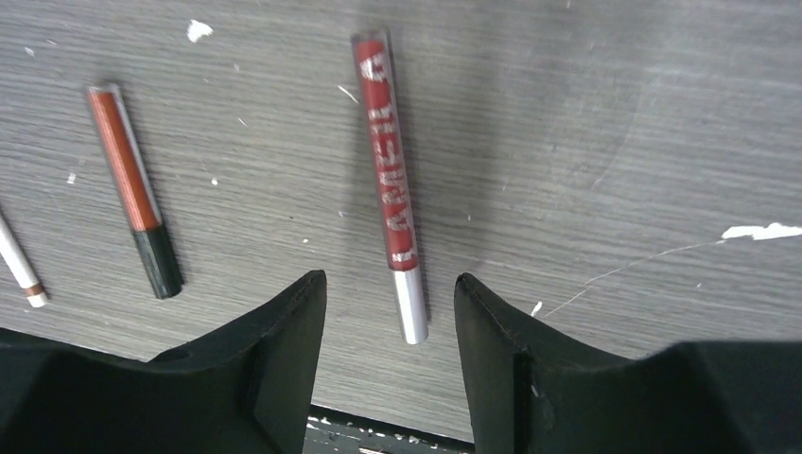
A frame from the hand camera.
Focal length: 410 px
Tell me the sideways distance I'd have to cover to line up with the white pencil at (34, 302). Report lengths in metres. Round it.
left: 0.20 metres
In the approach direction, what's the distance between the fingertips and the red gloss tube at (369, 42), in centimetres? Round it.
approximately 6 centimetres
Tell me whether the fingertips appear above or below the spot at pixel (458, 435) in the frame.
above
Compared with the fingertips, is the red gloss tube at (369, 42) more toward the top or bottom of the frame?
top
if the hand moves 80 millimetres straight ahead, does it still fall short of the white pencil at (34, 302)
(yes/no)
no
